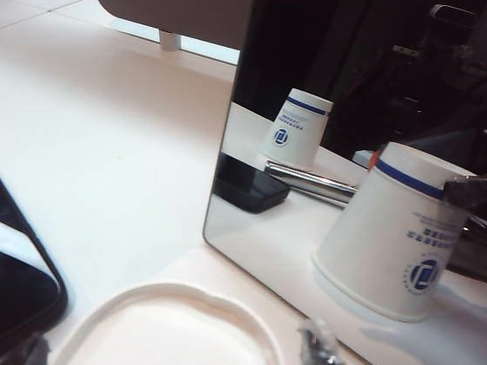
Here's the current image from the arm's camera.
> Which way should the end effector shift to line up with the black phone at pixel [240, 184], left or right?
right
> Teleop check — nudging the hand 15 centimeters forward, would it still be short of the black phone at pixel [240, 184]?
no
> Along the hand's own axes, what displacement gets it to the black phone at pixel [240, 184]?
right: 2.1 centimeters / down: 2.8 centimeters / forward: 11.5 centimeters
